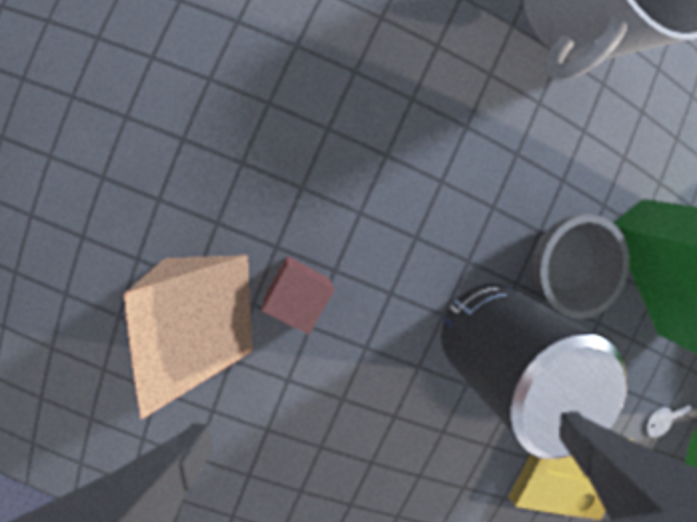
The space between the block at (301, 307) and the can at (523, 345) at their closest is 7.8 centimeters.
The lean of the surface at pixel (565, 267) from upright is 90°.
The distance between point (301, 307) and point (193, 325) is 6.2 centimeters.
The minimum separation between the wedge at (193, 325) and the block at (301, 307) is 0.9 centimeters.
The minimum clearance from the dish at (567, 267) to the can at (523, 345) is 0.7 centimeters.
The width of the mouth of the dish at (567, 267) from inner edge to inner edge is 5.9 centimeters.
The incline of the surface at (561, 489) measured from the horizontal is 1°.
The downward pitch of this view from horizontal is 78°.
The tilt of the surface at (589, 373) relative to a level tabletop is 0°.
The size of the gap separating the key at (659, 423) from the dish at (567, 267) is 13.4 centimeters.
